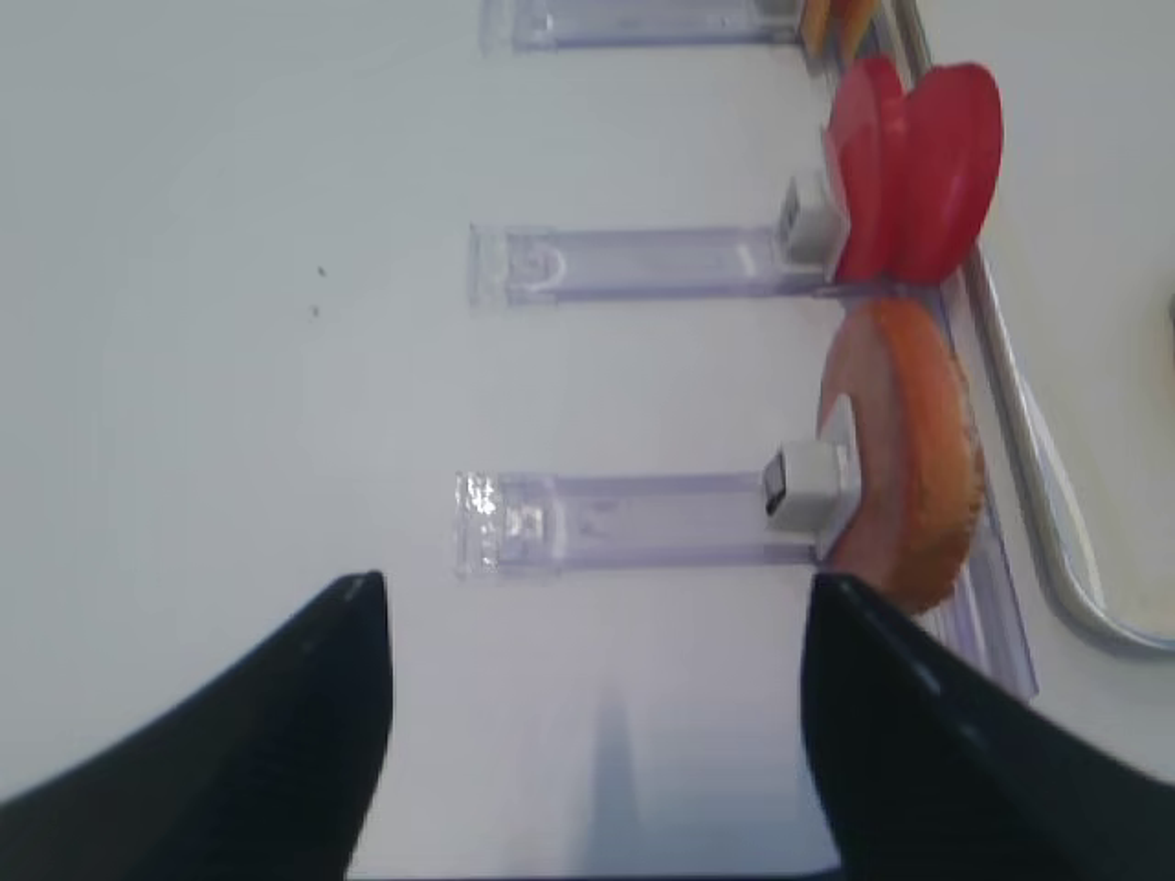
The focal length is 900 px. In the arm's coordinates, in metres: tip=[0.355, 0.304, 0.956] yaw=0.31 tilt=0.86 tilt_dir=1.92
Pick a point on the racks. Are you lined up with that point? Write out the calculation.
Racks: at (615, 520)
Where the gripper would land if lowered straight down: (614, 759)
Gap right in the picture ~ 0.002 m
Gap up in the picture ~ 0.078 m
Picture right, in the arm's axes = (cos(yaw), sin(yaw)) = (cos(0.31), sin(0.31)) = (0.952, 0.305)
Picture up, in the arm's axes = (-sin(yaw), cos(yaw)) = (-0.305, 0.952)
Move = gap right * picture right + gap up * picture up = 0.002 * (0.952, 0.305) + 0.078 * (-0.305, 0.952) = (-0.022, 0.075) m
Target = tip + move = (0.355, 0.304) + (-0.022, 0.075) = (0.333, 0.379) m
Distance to move = sqrt((-0.022)**2 + 0.075**2) = 0.078 m
Lined up (within 0.02 m)? 0.078 >= 0.02, so no
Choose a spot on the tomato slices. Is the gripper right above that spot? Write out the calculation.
Tomato slices: at (913, 166)
Where the gripper would land if lowered straight down: (614, 759)
Gap right in the picture ~ 0.105 m
Gap up in the picture ~ 0.178 m
Picture right, in the arm's axes = (cos(yaw), sin(yaw)) = (cos(0.31), sin(0.31)) = (0.952, 0.305)
Picture up, in the arm's axes = (-sin(yaw), cos(yaw)) = (-0.305, 0.952)
Move = gap right * picture right + gap up * picture up = 0.105 * (0.952, 0.305) + 0.178 * (-0.305, 0.952) = (0.046, 0.201) m
Target = tip + move = (0.355, 0.304) + (0.046, 0.201) = (0.401, 0.505) m
Distance to move = sqrt(0.046**2 + 0.201**2) = 0.206 m
Lined up (within 0.02 m)? 0.206 >= 0.02, so no
